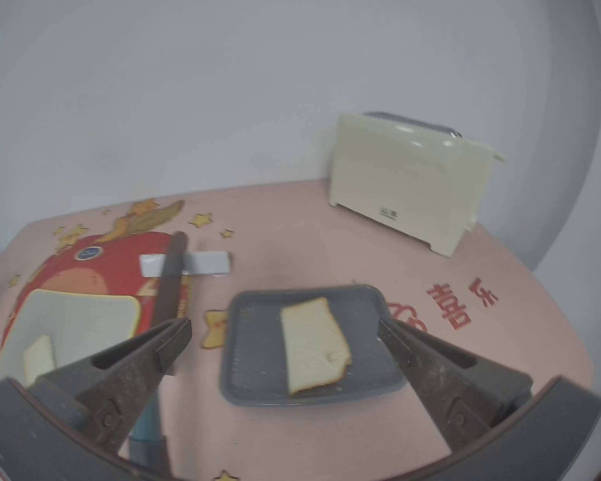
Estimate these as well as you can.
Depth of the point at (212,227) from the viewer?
~308 mm
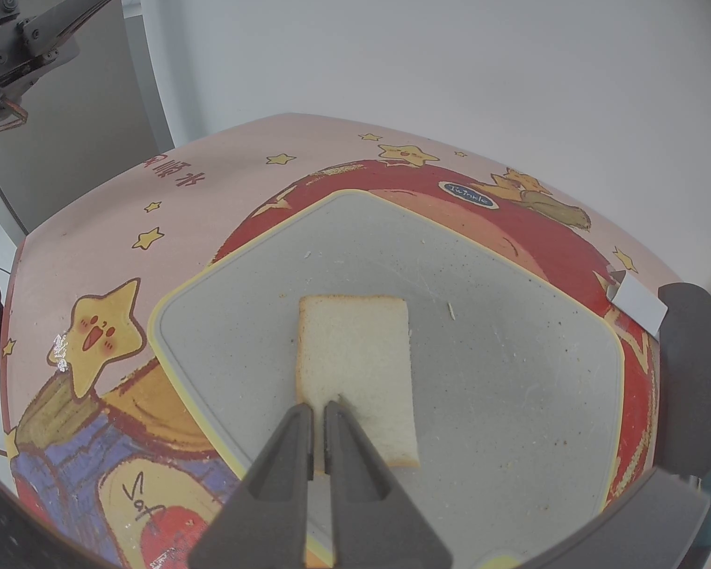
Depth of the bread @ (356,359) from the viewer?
~101 mm
